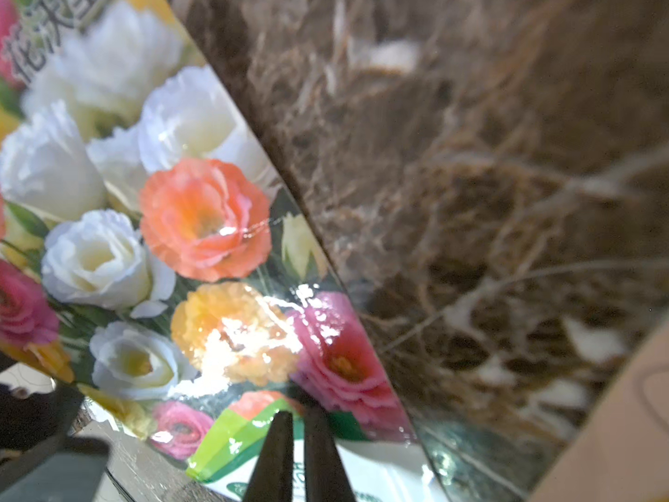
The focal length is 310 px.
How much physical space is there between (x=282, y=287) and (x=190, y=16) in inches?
2.23

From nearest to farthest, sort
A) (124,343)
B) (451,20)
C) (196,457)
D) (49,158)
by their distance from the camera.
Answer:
1. (451,20)
2. (49,158)
3. (124,343)
4. (196,457)

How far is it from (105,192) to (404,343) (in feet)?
0.245

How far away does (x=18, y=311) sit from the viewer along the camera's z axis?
8.3cm

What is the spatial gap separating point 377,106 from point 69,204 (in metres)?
0.074

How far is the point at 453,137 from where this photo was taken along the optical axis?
1.85 inches

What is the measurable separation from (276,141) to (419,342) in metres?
0.047

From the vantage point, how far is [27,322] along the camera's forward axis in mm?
85

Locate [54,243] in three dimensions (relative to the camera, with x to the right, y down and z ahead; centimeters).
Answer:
(-7.3, -0.2, 7.2)

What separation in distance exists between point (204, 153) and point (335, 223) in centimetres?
3.1

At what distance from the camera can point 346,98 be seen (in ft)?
0.170

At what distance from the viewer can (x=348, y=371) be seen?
0.254 ft

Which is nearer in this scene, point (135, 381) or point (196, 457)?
point (135, 381)

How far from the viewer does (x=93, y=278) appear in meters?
0.077

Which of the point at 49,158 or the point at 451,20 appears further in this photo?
the point at 49,158

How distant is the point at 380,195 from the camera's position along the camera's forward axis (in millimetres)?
56

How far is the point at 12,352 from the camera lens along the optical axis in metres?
0.092

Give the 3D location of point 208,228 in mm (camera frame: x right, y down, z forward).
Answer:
(-30, -5, 70)

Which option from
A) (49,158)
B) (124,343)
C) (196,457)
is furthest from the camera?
(196,457)

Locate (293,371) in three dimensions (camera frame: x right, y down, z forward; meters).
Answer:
(-0.012, 0.031, 0.085)

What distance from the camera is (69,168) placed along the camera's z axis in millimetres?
64

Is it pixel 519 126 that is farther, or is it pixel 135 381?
pixel 135 381
